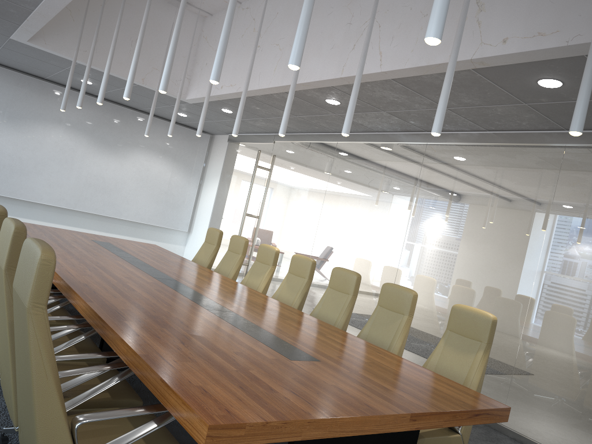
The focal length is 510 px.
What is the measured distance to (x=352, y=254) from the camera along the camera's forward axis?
8.22 metres

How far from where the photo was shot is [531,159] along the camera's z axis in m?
6.13

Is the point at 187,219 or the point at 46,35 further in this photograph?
the point at 187,219

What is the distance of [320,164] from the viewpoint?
9.29 m

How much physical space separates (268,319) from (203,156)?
892 cm

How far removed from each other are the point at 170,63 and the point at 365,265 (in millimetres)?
4553

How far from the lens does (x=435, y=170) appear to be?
723 cm

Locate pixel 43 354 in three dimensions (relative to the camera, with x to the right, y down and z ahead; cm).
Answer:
(-109, 58, 222)

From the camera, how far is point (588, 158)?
561 centimetres

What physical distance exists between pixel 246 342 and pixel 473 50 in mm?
3101

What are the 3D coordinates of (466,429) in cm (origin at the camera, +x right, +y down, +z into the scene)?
(137, 166, 410)

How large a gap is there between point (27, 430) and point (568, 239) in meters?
5.38

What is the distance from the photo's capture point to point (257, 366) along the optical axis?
2996 millimetres

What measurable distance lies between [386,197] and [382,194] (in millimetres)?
103

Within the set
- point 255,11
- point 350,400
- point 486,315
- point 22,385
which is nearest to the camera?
point 22,385

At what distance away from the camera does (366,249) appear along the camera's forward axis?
799cm

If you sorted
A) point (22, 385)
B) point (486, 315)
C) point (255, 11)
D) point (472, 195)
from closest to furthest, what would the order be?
1. point (22, 385)
2. point (486, 315)
3. point (472, 195)
4. point (255, 11)

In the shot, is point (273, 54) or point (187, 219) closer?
point (273, 54)

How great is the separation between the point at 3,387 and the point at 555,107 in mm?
5329

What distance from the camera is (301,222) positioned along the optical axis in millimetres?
9413

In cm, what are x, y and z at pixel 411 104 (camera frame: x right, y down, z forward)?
(140, -143, 623)

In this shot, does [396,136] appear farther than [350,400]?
Yes

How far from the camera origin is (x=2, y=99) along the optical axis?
1010cm
